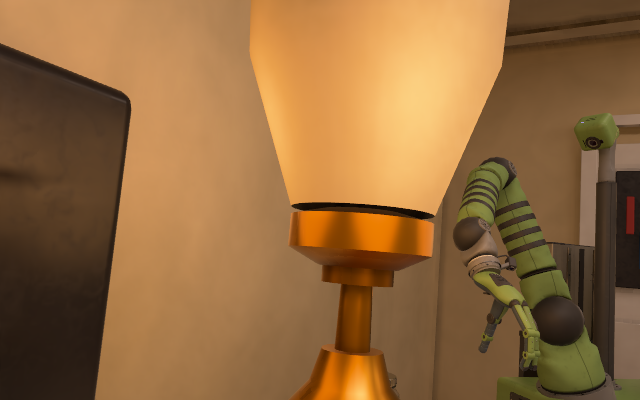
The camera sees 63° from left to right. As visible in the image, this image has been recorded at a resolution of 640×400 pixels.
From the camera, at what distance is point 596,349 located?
1.242 metres

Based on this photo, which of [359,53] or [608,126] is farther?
[608,126]

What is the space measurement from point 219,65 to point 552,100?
2.405m

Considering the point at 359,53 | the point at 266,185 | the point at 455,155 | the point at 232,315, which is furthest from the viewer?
the point at 266,185

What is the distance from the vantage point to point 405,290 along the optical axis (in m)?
2.759

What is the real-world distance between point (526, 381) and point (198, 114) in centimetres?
112.5

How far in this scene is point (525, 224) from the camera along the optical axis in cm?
131.7

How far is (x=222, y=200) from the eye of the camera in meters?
1.434

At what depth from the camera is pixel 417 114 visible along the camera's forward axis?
548 millimetres

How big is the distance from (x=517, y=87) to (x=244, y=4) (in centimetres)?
226.0

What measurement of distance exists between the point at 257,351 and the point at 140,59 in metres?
0.912

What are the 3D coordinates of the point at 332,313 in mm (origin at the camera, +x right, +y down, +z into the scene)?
(49, 443, 2024)

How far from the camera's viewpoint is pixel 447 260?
129.58 inches

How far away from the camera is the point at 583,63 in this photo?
306.9 centimetres

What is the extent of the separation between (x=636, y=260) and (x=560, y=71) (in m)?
1.188

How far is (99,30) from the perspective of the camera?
1.080 metres

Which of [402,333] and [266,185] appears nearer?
[266,185]

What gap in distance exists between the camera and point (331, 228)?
0.571 metres

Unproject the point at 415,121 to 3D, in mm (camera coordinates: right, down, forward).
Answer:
(101, -83, 550)

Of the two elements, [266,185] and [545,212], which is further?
[545,212]

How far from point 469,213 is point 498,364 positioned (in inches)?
89.83

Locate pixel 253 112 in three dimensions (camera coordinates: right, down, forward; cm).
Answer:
(-19.9, -26.2, 155.3)

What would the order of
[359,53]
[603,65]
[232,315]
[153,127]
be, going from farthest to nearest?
[603,65] > [232,315] > [153,127] > [359,53]
